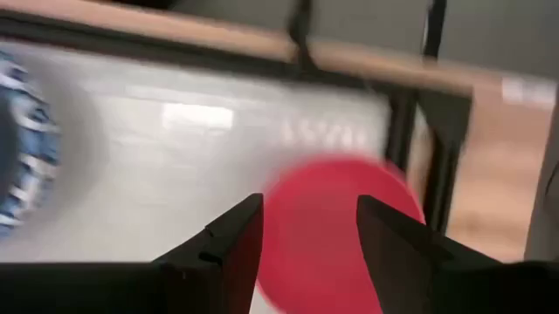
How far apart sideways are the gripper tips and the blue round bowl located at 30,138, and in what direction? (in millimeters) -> Left: 210 mm
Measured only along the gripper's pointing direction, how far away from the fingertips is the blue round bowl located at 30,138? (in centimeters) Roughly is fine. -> Approximately 12 cm
